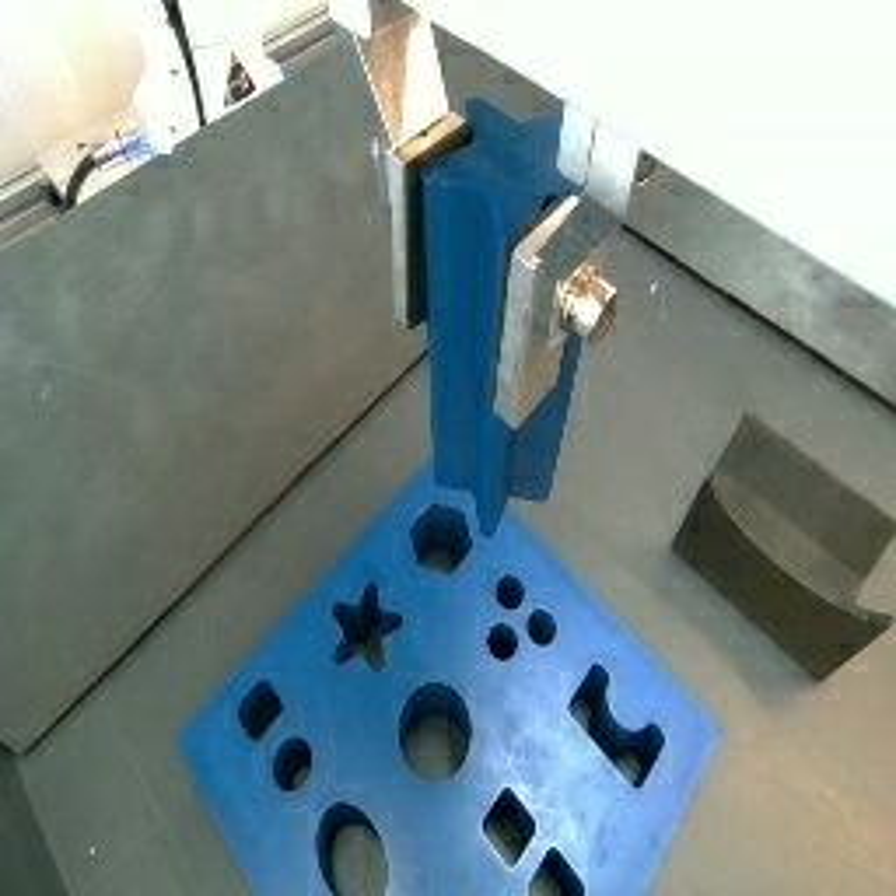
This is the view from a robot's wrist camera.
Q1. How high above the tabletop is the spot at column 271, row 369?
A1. 0.058 m.

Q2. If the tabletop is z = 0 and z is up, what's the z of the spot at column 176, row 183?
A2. 0.149 m.

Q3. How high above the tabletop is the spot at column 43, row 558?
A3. 0.060 m.

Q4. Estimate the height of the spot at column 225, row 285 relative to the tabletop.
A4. 0.102 m.

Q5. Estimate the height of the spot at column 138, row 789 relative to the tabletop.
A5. 0.000 m.

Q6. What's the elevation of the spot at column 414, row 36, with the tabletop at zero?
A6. 0.325 m.

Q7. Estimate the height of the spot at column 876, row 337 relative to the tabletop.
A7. 0.000 m.

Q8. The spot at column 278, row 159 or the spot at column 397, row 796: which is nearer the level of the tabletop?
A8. The spot at column 397, row 796.

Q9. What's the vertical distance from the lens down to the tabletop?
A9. 0.381 m.

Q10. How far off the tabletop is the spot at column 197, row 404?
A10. 0.068 m.

